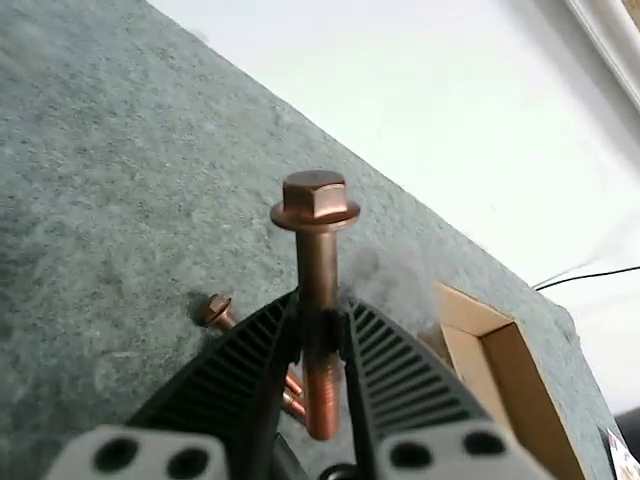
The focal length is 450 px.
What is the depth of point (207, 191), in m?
0.294
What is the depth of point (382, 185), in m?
0.516
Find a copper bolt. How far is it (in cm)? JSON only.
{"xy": [314, 209], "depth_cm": 11.0}
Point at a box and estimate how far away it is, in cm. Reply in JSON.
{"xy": [481, 342], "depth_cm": 45.5}
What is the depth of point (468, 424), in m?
0.082
